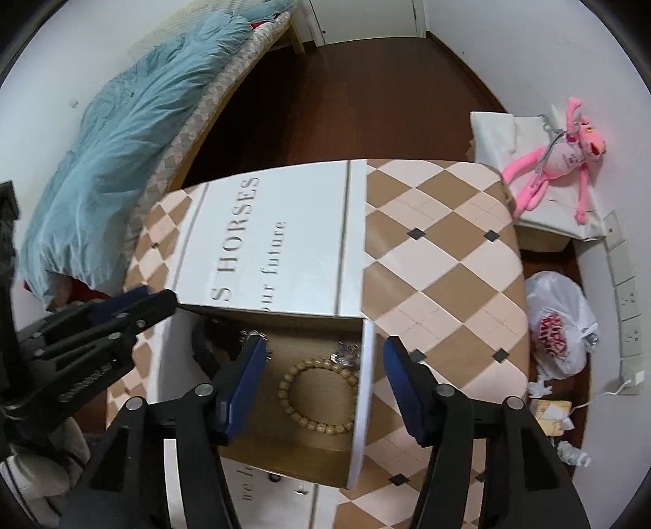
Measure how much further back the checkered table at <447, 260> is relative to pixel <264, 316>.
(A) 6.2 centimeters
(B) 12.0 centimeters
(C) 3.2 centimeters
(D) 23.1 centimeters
C
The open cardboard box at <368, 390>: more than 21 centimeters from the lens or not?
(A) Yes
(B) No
B
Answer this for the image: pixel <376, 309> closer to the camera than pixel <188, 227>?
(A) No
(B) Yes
B
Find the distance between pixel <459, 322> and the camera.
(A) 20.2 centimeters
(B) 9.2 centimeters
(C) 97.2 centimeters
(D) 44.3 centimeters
A
